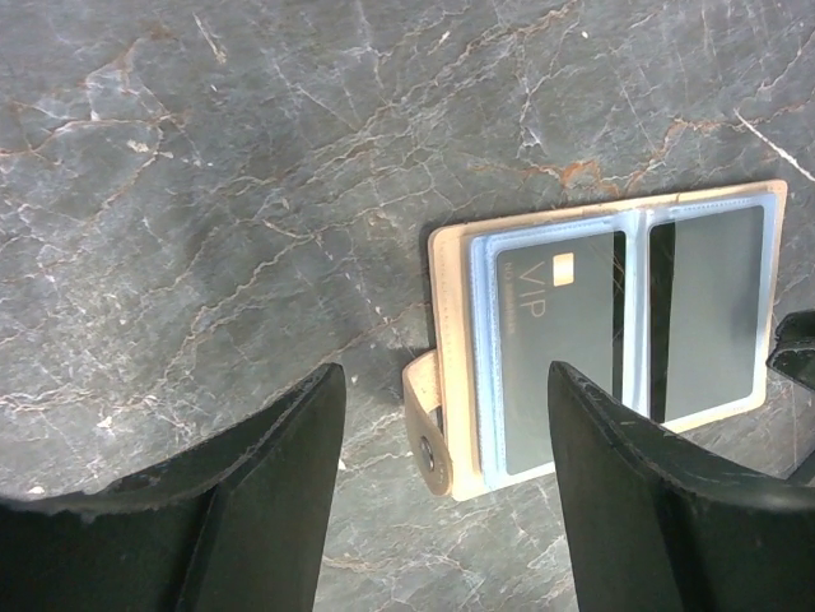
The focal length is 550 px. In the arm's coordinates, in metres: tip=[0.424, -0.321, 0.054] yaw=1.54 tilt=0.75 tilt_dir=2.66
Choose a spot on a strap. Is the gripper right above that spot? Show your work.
Strap: pixel (422, 370)
Spot straight below the gripper: (400, 338)
Gap right in the picture ≈ 0.006 m
Gap up in the picture ≈ -0.012 m
Picture right, in the arm's axes = (cos(yaw), sin(yaw)) = (cos(1.54), sin(1.54)) = (0.031, 1.000)
Picture up, in the arm's axes = (-sin(yaw), cos(yaw)) = (-1.000, 0.031)
Move = gap right × picture right + gap up × picture up = 0.006 × (0.031, 1.000) + (-0.012) × (-1.000, 0.031) = (0.012, 0.006) m
Goal = tip + move = (0.424, -0.321) + (0.012, 0.006) = (0.436, -0.315) m
Length of the move = √(0.012² + 0.006²) = 0.013 m
Lined up (within 0.02 m)? 0.013 < 0.02, so yes
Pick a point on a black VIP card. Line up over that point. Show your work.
Black VIP card: pixel (560, 277)
Spot straight below the gripper: (400, 338)
Gap right in the picture ≈ 0.055 m
Gap up in the picture ≈ 0.019 m
Picture right, in the arm's axes = (cos(yaw), sin(yaw)) = (cos(1.54), sin(1.54)) = (0.031, 1.000)
Picture up, in the arm's axes = (-sin(yaw), cos(yaw)) = (-1.000, 0.031)
Move = gap right × picture right + gap up × picture up = 0.055 × (0.031, 1.000) + 0.019 × (-1.000, 0.031) = (-0.017, 0.056) m
Goal = tip + move = (0.424, -0.321) + (-0.017, 0.056) = (0.407, -0.265) m
Length of the move = √((-0.017)² + 0.056²) = 0.059 m
Lined up before the move (within 0.02 m)? 0.059 ≥ 0.02, so no
